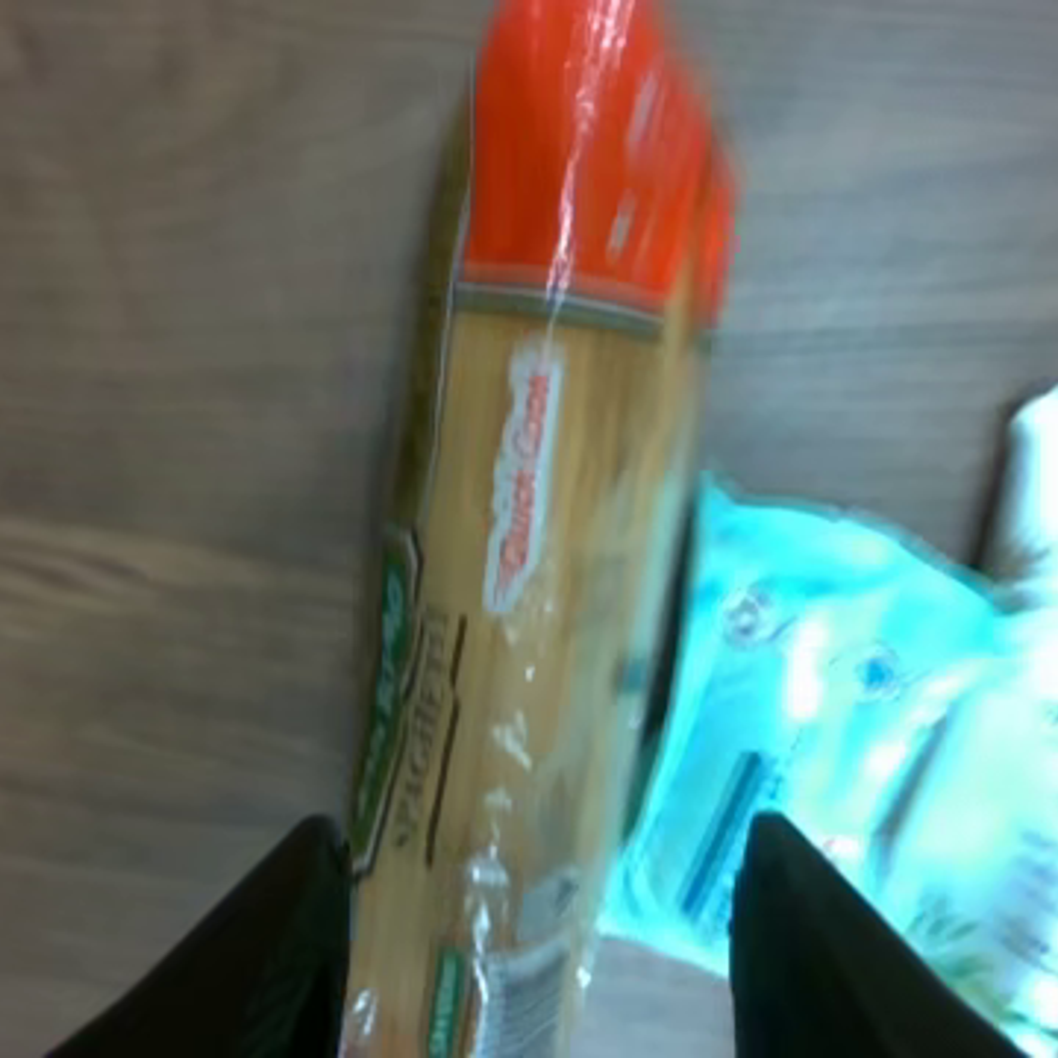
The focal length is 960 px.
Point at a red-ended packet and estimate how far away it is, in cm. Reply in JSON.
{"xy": [577, 251], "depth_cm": 17.6}
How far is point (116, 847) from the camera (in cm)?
26.6
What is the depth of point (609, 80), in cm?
16.9
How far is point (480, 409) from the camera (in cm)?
18.7
